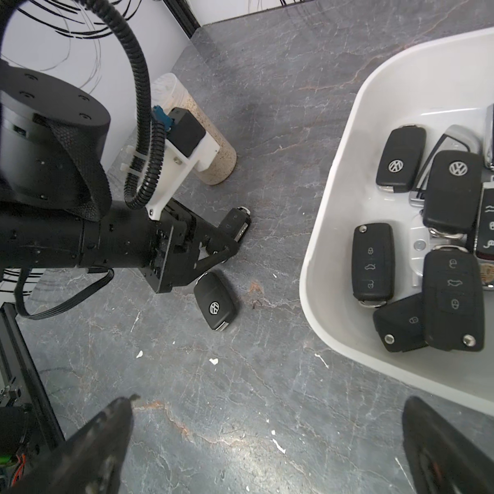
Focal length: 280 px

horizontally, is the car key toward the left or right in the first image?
right

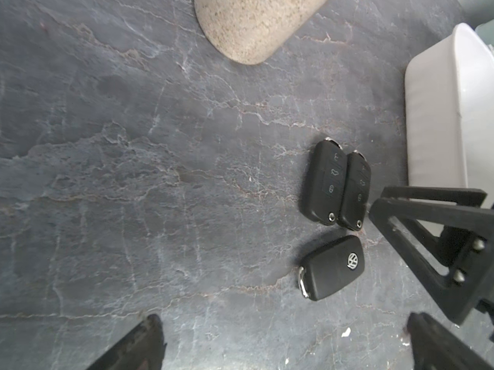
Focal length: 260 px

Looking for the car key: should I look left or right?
right

